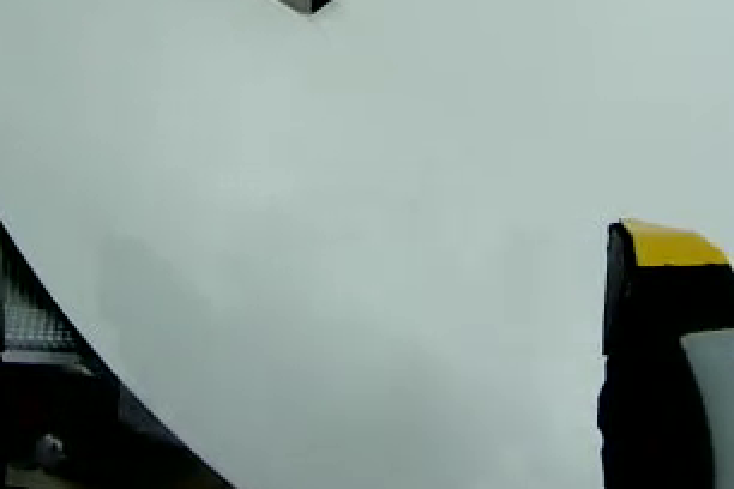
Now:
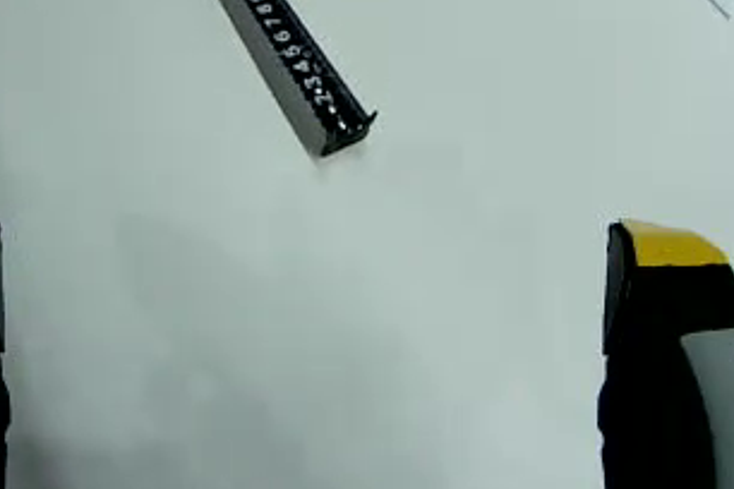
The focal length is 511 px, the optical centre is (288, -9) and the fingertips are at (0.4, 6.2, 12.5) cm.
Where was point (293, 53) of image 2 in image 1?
out of view
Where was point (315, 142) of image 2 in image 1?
[303, 3]
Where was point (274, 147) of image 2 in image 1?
[272, 17]
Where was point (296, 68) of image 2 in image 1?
out of view
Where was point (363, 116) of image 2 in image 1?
out of view
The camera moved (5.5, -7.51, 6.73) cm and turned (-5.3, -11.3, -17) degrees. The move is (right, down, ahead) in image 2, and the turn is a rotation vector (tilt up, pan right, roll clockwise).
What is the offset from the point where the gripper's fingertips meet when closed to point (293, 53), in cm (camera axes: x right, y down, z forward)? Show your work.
In image 1: out of view, so can't triangulate
Depth ≈ 24.0 cm
Right of the camera = (x − centre x) × depth / focal length = (293 − 288) × 24.0 / 511 = 0.2 cm
Down from the camera = (y − centre y) × depth / focal length = (53 − (-9)) × 24.0 / 511 = 2.9 cm
Offset = (right, down, depth) − fingertips = (0.2, 2.9, 24.0) − (0.4, 6.2, 12.5) = (-0.2, -3.3, 11.5) cm
Would closing now pinch that exact spot? no
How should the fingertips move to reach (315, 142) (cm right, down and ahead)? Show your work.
In image 1: (303, 3)
Lens distortion: small
With the camera's turn undone = (303, 3) rotated by (5.3, 11.3, 17) degrees = (407, -25)
Parallax in y = -25 − 142 = -167 px
Pixels from centre = -25 − (-9) = -16 px
Depth = (focal length × move down − pixels from centre × move ahead) / parallax = (511 × (-7.51) − (-16) × 6.73) / (-167) = (-3837.61 − (-107.68)) / (-167) = -3729.93 / (-167) = 22.3 cm
Right of the camera ≈ 1.2 cm
Down from the camera ≈ 6.8 cm
Offset = (right, down, depth) − fingertips = (1.2, 6.8, 22.3) − (0.4, 6.2, 12.5) = (0.8, 0.6, 9.8) cm
Would closing now pinch that exact spot? no
